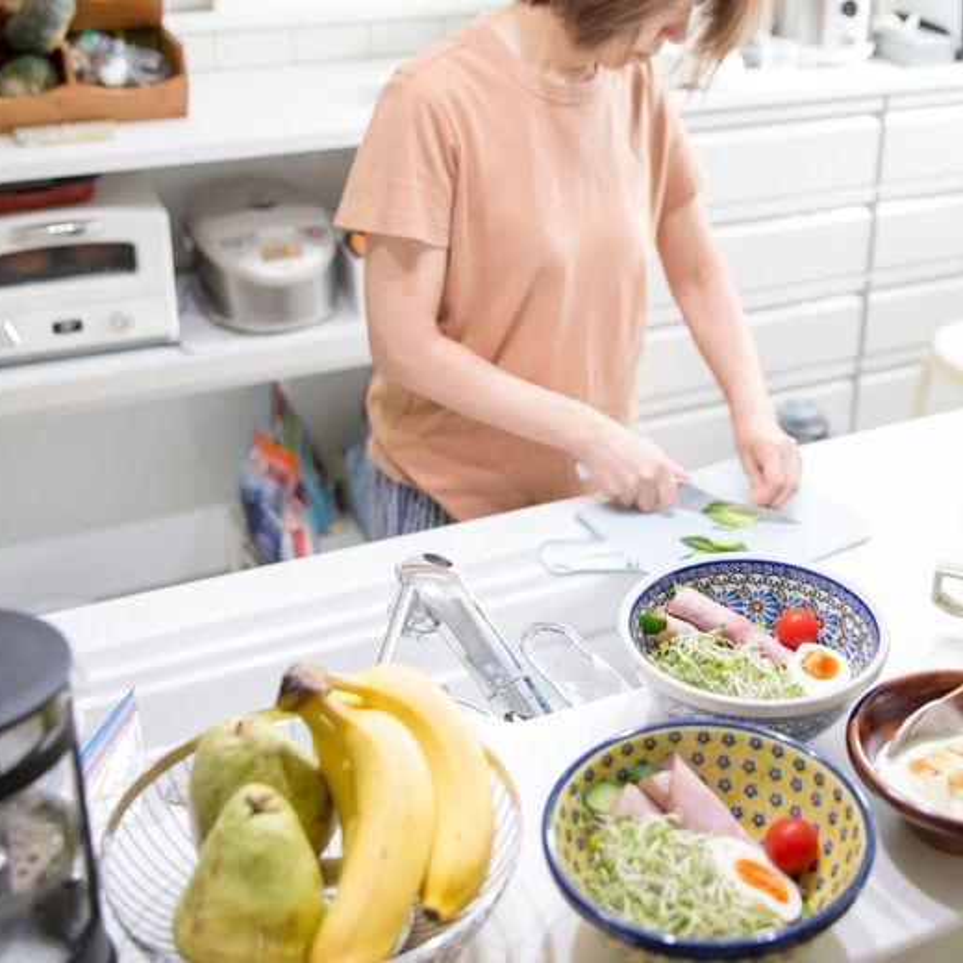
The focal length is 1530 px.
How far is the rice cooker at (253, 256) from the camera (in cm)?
283.2
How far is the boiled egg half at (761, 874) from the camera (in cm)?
98.0
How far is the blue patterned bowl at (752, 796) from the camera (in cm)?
103.9
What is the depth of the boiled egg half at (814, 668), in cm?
120.9
